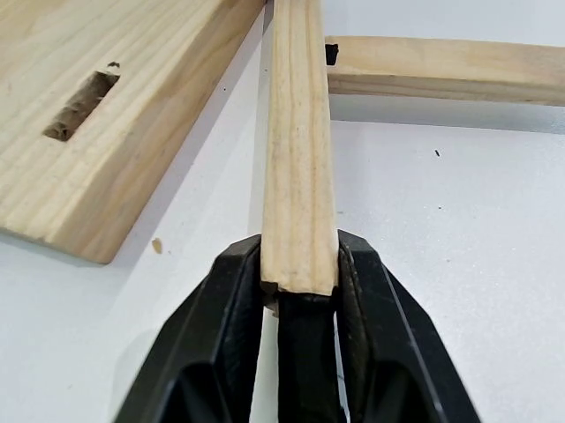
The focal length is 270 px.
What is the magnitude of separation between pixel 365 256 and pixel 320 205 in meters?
0.022

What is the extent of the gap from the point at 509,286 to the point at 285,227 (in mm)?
93

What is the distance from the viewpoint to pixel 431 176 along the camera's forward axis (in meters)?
0.126

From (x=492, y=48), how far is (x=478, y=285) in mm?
114

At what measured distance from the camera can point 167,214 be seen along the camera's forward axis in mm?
118

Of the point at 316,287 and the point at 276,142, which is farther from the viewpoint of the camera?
the point at 276,142

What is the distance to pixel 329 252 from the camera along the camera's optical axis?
7.7 centimetres

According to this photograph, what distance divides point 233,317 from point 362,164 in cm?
9.8

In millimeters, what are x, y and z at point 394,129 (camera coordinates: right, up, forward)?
(51, 49, 137)

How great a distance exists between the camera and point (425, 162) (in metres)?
0.129

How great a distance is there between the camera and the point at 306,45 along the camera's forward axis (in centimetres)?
11.5

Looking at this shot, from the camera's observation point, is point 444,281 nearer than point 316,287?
No

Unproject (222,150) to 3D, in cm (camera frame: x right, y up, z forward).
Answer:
(-3.6, 3.7, 13.3)

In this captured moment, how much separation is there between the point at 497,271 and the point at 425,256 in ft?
0.091

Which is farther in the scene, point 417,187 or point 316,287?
point 417,187

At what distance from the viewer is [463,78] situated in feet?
0.404

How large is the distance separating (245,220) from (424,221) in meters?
0.078

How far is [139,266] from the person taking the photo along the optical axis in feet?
0.357

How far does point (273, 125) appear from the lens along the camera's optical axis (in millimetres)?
99

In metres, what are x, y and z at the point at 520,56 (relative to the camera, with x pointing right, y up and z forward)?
(0.108, 0.080, 0.125)

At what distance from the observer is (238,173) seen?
127 millimetres
